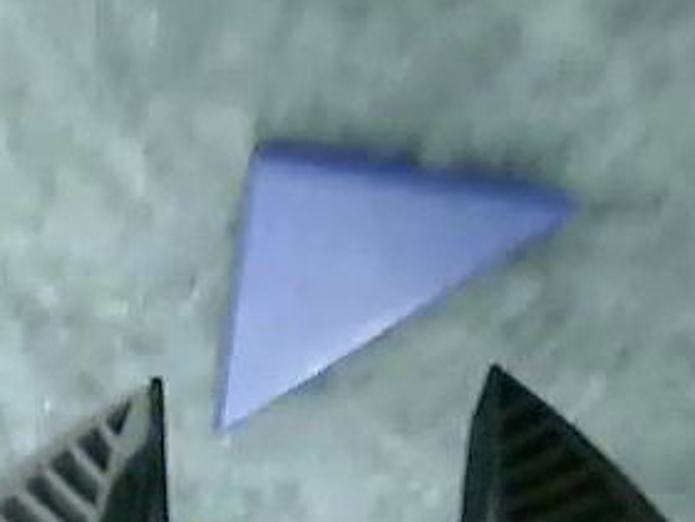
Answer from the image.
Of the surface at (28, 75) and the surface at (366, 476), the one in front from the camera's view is the surface at (28, 75).
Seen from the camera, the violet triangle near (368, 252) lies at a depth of 0.165 metres.
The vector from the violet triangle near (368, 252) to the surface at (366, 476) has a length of 0.040 metres.
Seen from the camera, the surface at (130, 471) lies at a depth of 0.108 metres.
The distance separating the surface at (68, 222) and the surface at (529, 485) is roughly 0.088 metres.
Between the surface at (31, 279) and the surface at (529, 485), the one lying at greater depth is the surface at (31, 279).
